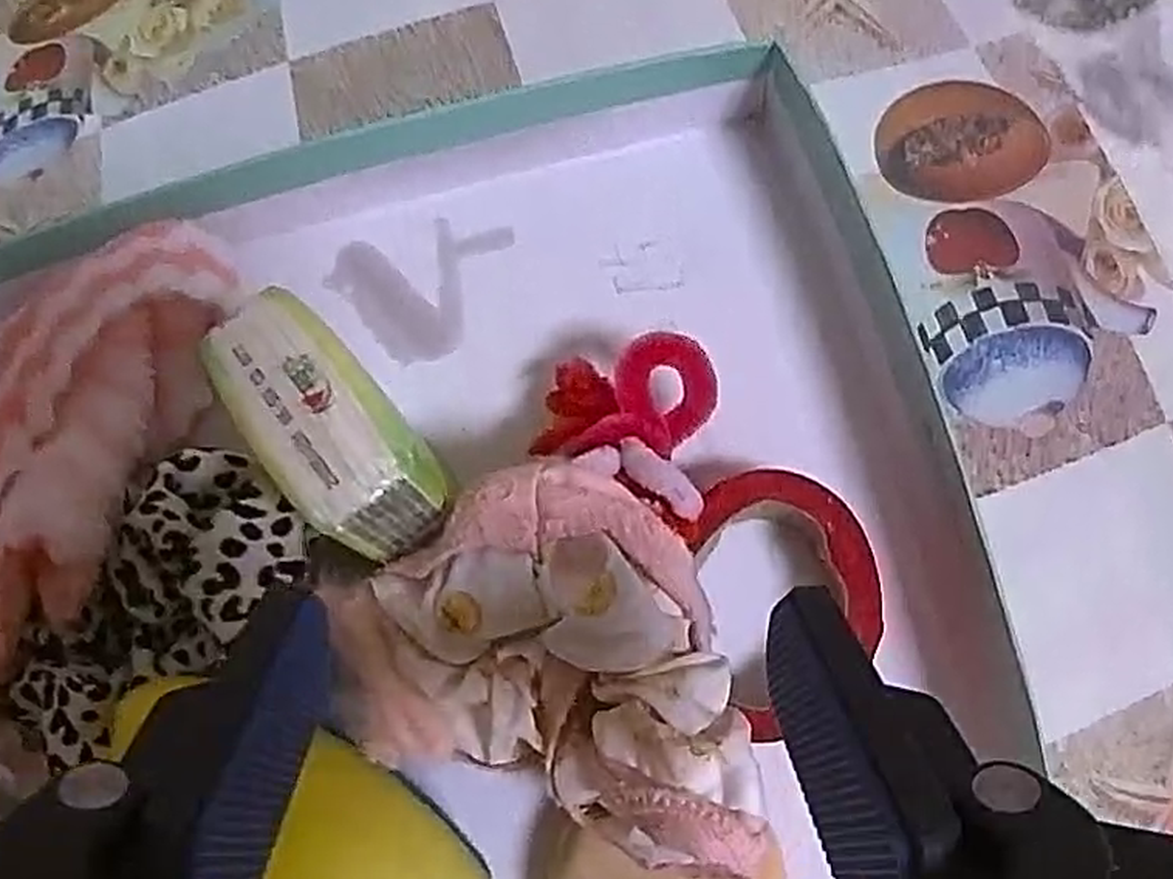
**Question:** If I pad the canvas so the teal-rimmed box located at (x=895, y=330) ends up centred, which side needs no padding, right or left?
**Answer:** Left

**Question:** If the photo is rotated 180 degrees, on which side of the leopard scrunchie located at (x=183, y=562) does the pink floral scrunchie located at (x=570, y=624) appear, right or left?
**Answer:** Left

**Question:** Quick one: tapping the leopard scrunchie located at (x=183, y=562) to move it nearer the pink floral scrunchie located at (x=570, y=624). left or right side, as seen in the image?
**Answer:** Left

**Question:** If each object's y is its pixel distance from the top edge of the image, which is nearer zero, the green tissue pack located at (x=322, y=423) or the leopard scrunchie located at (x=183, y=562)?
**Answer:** The green tissue pack

